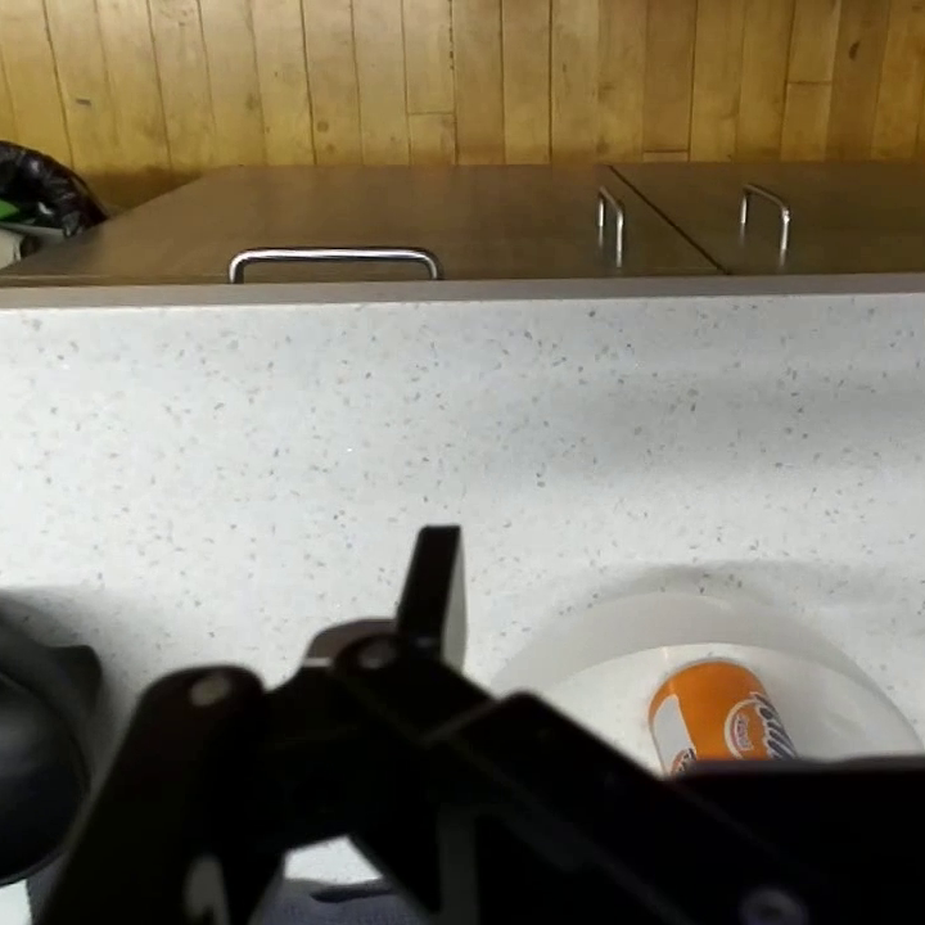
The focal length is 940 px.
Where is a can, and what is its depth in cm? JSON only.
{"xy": [712, 714], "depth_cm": 40.4}
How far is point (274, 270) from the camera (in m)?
0.47
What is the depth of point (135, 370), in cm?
36.3
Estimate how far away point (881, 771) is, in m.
0.10
